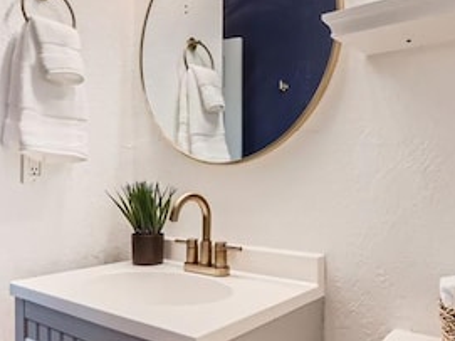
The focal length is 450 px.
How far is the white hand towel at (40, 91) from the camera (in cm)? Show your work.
Edges: (47, 18), (41, 159)
Actual size: about 38.0 cm
Size in pixels = sqrt((47 - 41)^2 + (159 - 18)^2) = 141 px
Depth = focal length * actual size / size in pixels = 450 * 38.0 / 141 = 121.3 cm
